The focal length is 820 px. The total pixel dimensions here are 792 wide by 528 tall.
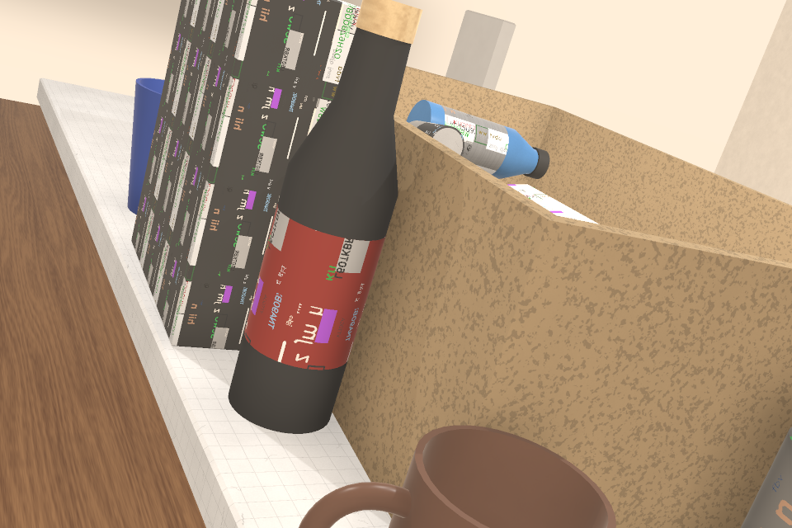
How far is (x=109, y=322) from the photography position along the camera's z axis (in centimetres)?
240.5

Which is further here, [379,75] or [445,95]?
[445,95]

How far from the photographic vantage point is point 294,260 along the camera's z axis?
1.373 feet

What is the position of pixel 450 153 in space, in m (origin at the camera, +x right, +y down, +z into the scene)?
(0.027, -0.054, 0.406)

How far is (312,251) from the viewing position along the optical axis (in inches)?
16.33

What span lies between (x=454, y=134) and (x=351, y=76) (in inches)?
11.02

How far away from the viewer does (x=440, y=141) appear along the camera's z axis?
2.210 feet

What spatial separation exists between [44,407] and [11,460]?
0.225 m

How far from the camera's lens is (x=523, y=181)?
3.340 feet

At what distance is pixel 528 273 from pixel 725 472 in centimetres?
18.3

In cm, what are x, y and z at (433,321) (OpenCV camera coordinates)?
(1.8, 2.7, 39.1)

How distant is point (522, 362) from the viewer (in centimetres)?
34.4

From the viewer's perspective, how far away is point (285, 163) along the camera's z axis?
48.6 cm

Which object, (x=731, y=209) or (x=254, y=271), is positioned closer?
(x=254, y=271)

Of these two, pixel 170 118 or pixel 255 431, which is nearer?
pixel 255 431

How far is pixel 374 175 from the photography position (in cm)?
41.1

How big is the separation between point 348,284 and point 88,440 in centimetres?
161.6
